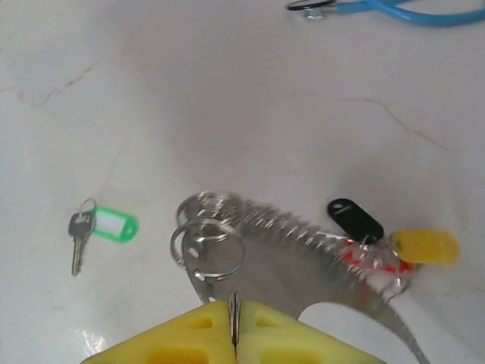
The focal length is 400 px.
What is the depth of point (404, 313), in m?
0.256
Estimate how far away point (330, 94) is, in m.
0.339
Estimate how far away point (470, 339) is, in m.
0.242
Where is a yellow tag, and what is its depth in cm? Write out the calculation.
Position in the image: (427, 246)
Edges: (425, 230), (425, 263)
Apparent size = 263 - 230 = 33 px
True size ~ 2.2 cm
Distance = focal length * true size / apparent size = 400 * 2.2 / 33 = 26.7 cm
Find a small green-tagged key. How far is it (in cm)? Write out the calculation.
Position in the image: (116, 226)
Edges: (111, 239), (118, 211)
Apparent size = sqrt((118 - 111)**2 + (239 - 211)**2) = 29 px
True size ~ 2.3 cm
Distance = focal length * true size / apparent size = 400 * 2.3 / 29 = 31.7 cm
